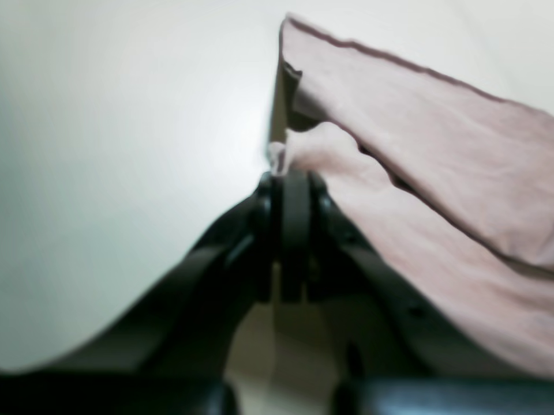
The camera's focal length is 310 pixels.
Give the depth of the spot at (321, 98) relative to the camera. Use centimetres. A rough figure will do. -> 22cm
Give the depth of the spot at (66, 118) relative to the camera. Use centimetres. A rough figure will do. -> 19cm
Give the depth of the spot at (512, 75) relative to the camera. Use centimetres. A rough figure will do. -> 30cm
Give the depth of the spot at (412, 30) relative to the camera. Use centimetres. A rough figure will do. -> 28cm
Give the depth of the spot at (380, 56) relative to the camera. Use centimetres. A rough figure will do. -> 26cm
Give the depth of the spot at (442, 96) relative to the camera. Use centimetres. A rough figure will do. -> 26cm
